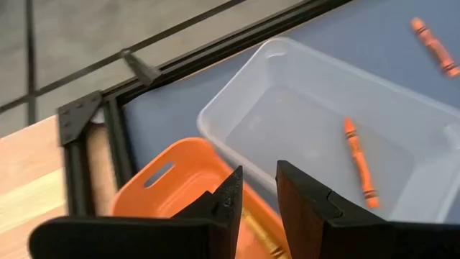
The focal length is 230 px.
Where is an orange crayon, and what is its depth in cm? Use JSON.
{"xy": [369, 191], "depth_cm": 21.5}
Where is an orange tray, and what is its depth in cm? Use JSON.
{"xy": [198, 172], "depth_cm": 24.3}
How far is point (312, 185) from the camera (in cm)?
7.8
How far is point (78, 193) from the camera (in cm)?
24.9
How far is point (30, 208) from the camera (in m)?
0.268
